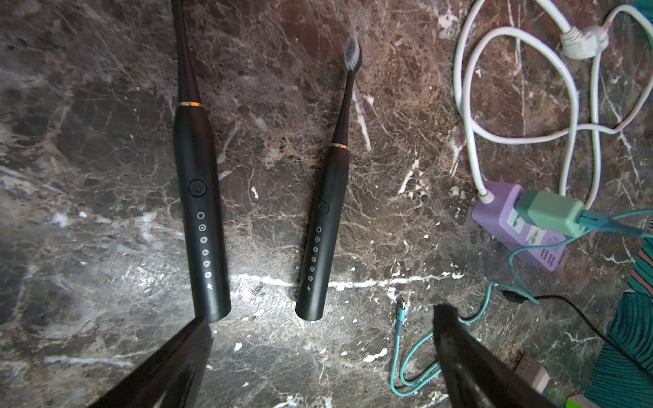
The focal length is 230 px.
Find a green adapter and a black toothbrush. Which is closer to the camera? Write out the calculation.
Green adapter: at (552, 211), depth: about 22.6 cm
Black toothbrush: at (330, 194), depth: about 18.0 cm
Depths: 18.0 < 22.6
Closer to the camera: black toothbrush
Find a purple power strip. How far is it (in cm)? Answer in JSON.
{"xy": [497, 217], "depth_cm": 25.3}
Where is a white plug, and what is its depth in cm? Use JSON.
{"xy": [583, 44], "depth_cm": 28.0}
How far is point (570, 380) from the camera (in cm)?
46.7
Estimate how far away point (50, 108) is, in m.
0.129
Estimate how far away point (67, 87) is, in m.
0.131
